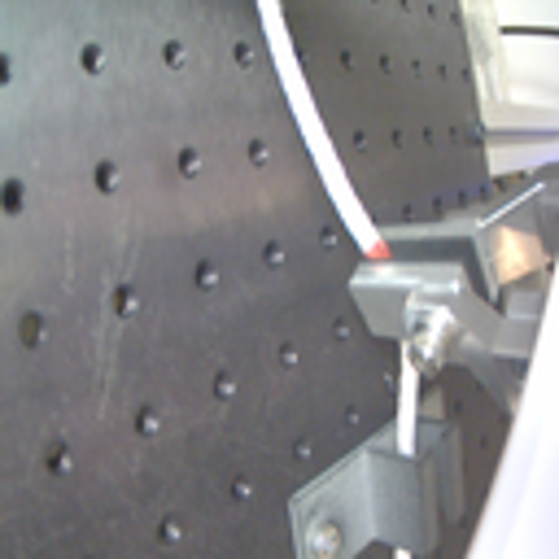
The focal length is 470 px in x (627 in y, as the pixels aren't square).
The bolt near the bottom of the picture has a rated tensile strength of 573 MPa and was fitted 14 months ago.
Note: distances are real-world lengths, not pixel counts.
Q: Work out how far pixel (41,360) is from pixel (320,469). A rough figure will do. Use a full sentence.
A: Pixel (41,360) and pixel (320,469) sit about 10 centimeters from each other.
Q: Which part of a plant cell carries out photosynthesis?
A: the chloroplast
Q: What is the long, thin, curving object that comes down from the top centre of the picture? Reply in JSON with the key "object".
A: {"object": "white cable"}
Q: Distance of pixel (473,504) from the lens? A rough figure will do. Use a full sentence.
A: The camera sees pixel (473,504) at a depth of 22 centimeters.
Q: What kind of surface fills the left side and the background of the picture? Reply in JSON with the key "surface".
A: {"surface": "dark board with rows of round holes"}
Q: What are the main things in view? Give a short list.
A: white cable, grey metal brackets, dark perforated board
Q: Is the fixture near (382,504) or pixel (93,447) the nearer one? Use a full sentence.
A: In the comparison between the fixture near (382,504) and pixel (93,447), the closer to the camera is pixel (93,447).
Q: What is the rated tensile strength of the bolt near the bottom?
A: 573 MPa
